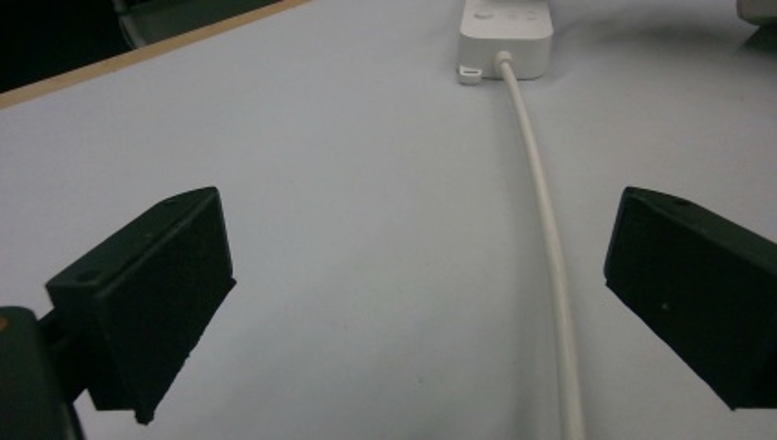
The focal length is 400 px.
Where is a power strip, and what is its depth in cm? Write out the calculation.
Location: (506, 32)
Endpoints: (459, 42), (550, 42)
Span in pixels = 550 - 459 = 91 px
True span: about 6.5 cm
Depth = focal length * true span / span in pixels = 400 * 6.5 / 91 = 28.6 cm
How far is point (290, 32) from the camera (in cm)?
40.8
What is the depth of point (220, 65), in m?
0.37
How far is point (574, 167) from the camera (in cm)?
23.1
